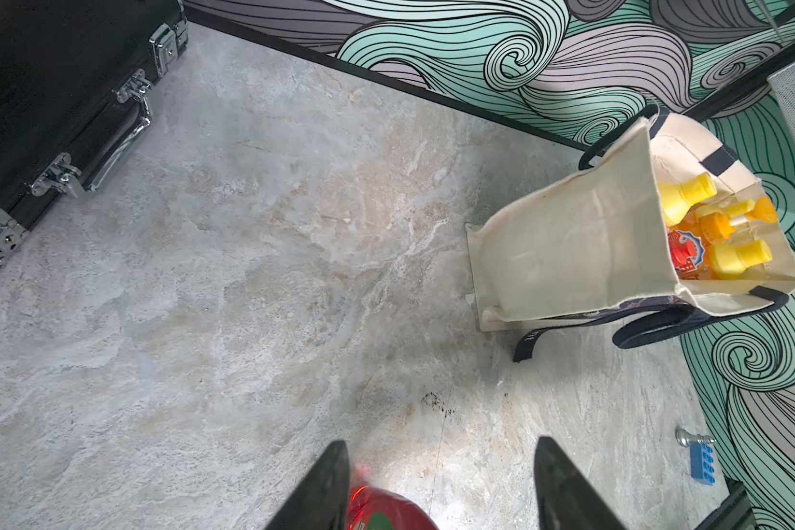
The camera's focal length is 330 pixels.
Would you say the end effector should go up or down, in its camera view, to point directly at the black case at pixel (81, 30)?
up
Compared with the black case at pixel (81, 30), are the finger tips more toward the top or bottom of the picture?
bottom
